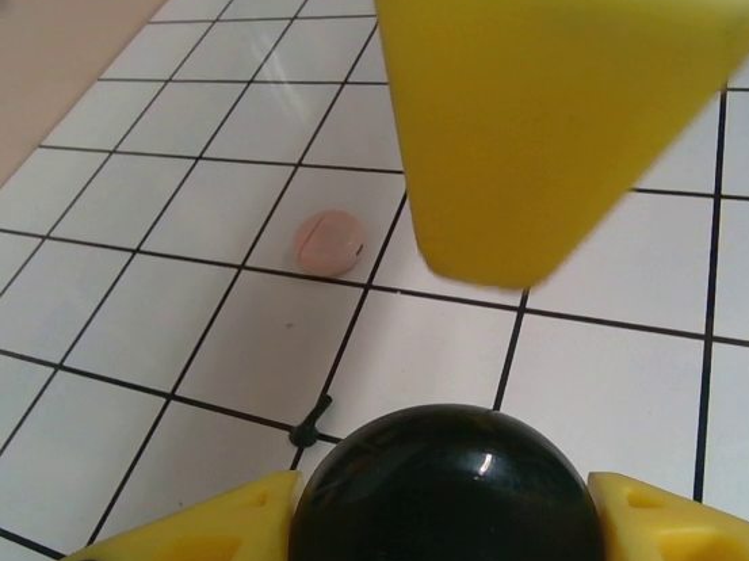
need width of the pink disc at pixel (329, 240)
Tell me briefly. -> My estimate is 49 millimeters.
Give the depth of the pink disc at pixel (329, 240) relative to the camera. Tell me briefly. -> About 346 millimeters.
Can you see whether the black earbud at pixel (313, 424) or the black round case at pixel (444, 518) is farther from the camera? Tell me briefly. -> The black earbud is the farther one.
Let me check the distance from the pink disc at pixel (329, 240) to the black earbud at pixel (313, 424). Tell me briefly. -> Close to 119 millimeters.
